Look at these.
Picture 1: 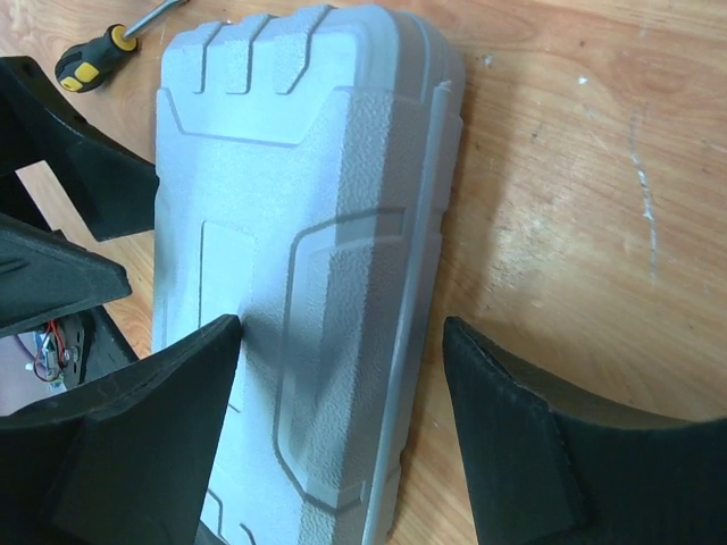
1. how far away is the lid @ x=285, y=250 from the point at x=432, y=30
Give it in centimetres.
Approximately 7.4 centimetres.
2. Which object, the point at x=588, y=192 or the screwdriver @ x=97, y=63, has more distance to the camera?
The screwdriver @ x=97, y=63.
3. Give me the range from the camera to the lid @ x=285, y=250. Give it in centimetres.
Approximately 13.2 centimetres.
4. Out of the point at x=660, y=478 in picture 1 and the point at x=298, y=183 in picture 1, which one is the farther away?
The point at x=298, y=183 in picture 1.
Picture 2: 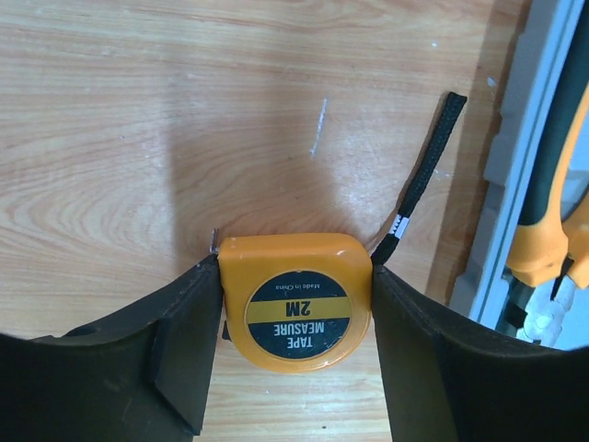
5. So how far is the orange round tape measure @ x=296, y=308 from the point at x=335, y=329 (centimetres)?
Approximately 1.8 centimetres.
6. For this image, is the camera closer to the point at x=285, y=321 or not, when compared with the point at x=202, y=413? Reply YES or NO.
NO.
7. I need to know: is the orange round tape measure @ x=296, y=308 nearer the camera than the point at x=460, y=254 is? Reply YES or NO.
YES.
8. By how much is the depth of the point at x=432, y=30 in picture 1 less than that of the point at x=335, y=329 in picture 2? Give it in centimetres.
2.1 centimetres.
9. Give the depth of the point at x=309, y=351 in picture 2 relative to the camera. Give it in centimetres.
Approximately 14.2 centimetres.
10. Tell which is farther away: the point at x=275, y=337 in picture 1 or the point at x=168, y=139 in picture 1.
The point at x=168, y=139 in picture 1.
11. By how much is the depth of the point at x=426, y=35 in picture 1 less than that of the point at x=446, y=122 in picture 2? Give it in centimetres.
2.5 centimetres.
